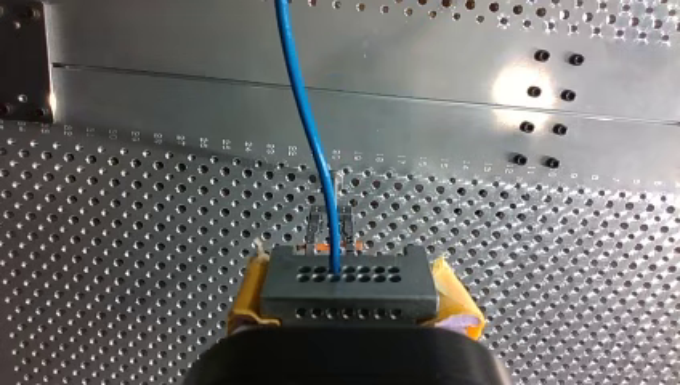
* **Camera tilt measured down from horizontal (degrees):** 74
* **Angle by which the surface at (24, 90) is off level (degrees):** 3
